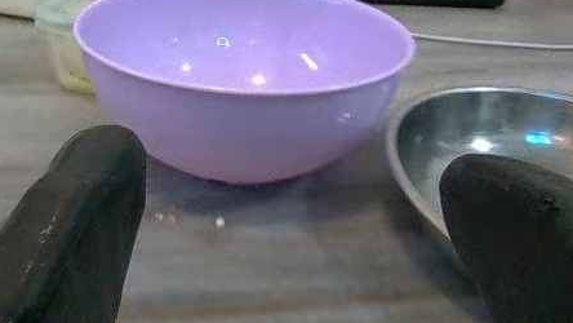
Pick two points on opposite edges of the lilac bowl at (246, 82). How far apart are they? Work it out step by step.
Physical size ~ 11.3 cm
Edge pixels: (92, 82), (398, 82)
Size in the image = 398 - 92 = 306 px
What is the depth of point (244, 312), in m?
0.167
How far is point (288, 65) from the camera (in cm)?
27.0
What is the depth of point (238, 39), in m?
0.275
